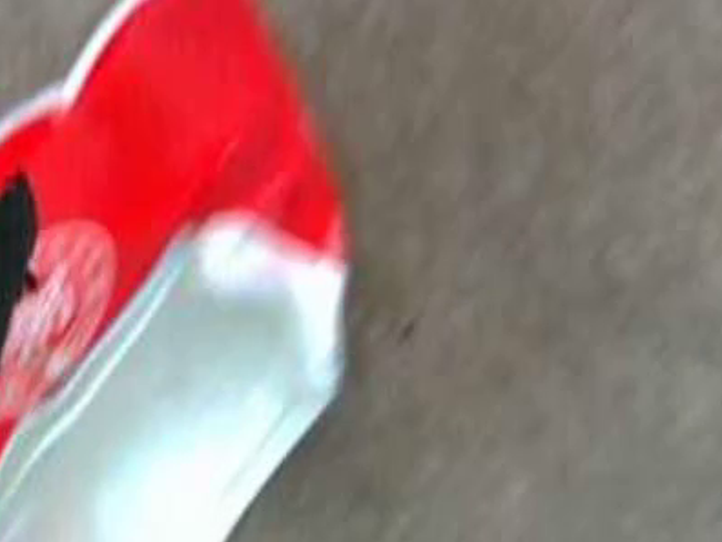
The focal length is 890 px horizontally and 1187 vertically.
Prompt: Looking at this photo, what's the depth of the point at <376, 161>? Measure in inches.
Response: 9.4

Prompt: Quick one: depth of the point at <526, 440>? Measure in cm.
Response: 21.8

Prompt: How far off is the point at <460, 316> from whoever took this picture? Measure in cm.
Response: 22.6

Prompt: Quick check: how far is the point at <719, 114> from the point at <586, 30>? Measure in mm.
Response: 38

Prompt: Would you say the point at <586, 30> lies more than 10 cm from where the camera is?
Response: yes

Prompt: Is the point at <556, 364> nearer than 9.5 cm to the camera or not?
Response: no

